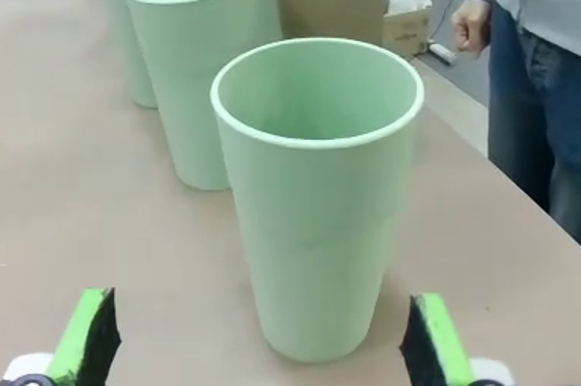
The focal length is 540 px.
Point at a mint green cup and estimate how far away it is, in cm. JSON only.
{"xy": [318, 113], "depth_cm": 27.0}
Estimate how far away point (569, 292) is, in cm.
29.4
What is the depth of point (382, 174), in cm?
19.8
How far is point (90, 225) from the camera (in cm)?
40.5
